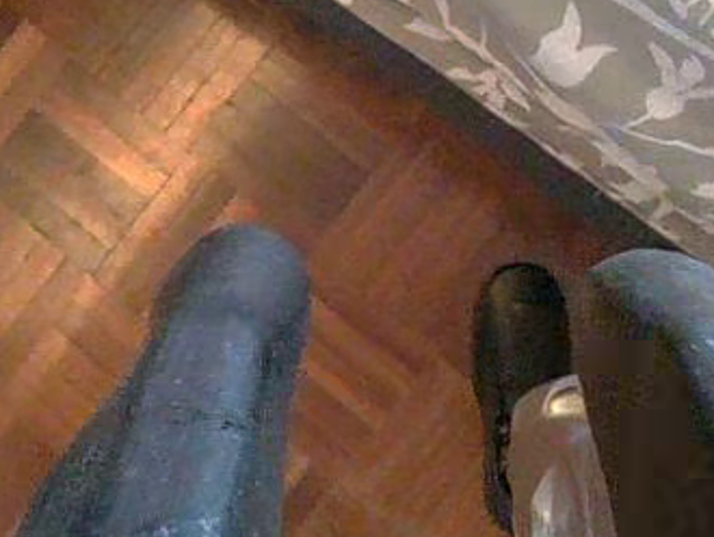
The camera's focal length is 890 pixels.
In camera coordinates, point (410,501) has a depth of 67.7 centimeters.
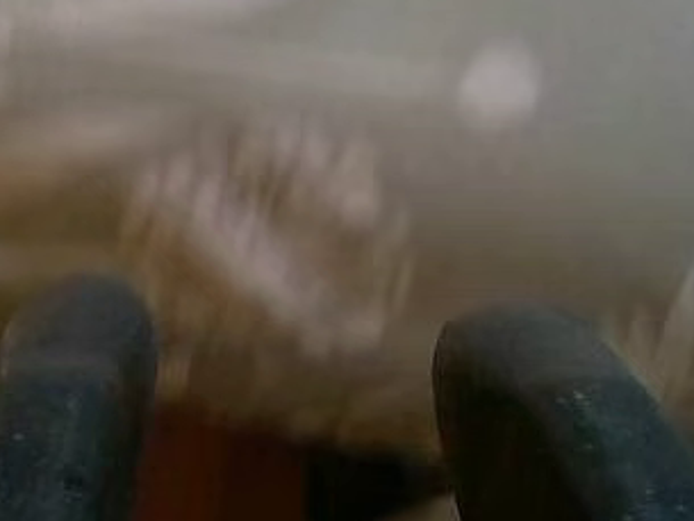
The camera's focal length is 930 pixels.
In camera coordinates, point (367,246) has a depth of 24.9 centimeters.
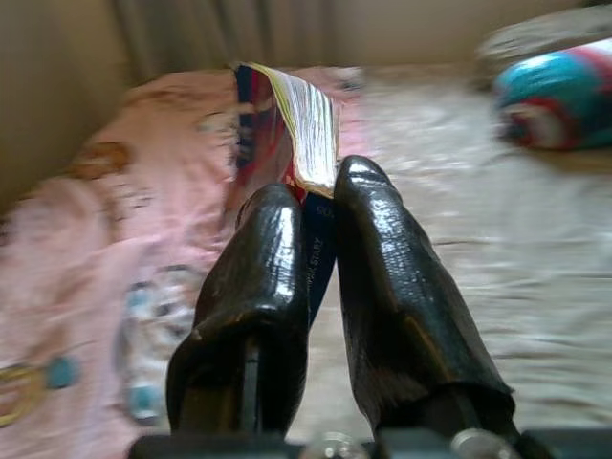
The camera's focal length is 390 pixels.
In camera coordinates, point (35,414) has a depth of 40.9 centimeters.
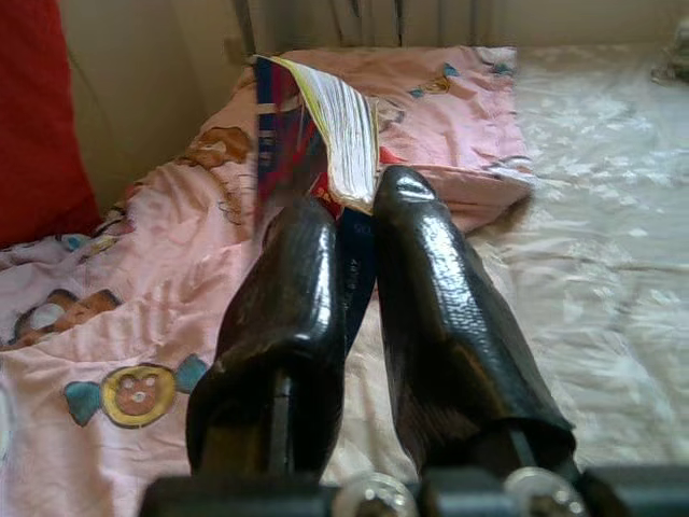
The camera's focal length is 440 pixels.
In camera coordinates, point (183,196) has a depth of 74.9 centimeters.
